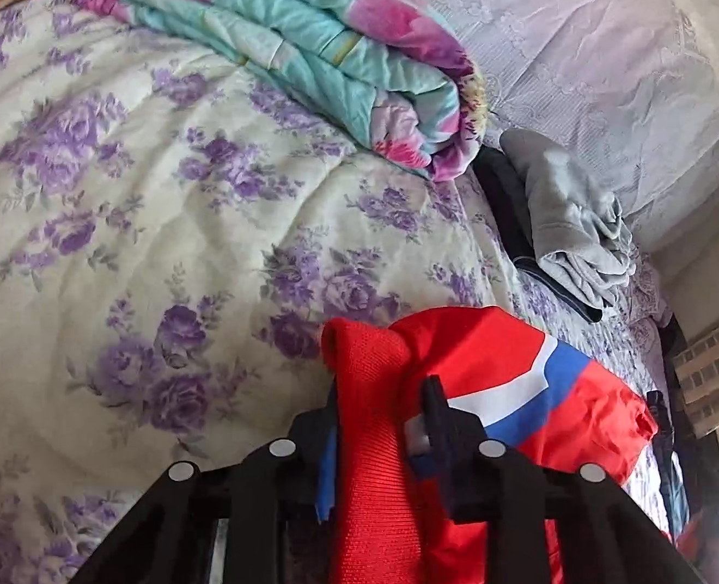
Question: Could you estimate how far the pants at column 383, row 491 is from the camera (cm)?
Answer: 9.0

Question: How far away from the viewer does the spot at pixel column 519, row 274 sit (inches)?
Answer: 13.2

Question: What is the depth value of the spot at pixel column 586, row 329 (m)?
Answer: 0.396

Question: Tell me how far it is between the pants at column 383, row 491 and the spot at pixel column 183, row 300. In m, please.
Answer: 0.090

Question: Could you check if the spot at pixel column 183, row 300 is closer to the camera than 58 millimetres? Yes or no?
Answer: no

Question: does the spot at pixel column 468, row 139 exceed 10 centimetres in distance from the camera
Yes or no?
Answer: yes

